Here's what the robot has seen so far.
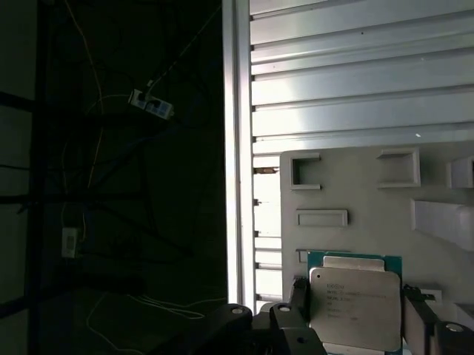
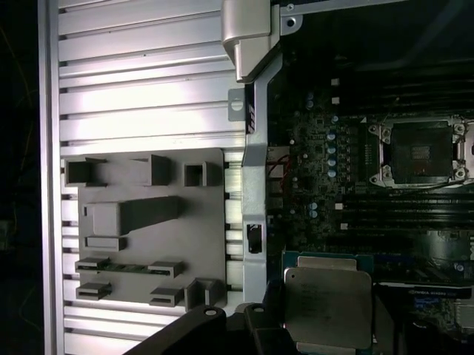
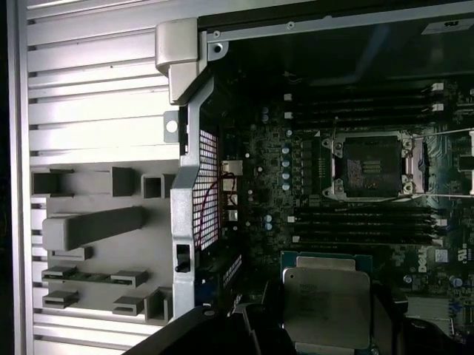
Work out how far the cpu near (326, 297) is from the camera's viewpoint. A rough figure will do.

~16 cm

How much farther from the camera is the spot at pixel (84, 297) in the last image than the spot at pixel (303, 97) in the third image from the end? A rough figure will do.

6 cm

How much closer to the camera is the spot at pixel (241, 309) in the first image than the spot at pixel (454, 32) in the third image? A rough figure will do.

9 cm

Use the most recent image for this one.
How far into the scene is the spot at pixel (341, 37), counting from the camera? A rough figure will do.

~20 cm

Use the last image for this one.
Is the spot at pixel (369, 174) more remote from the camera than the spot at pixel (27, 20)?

no

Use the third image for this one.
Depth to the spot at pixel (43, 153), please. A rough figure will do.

~44 cm

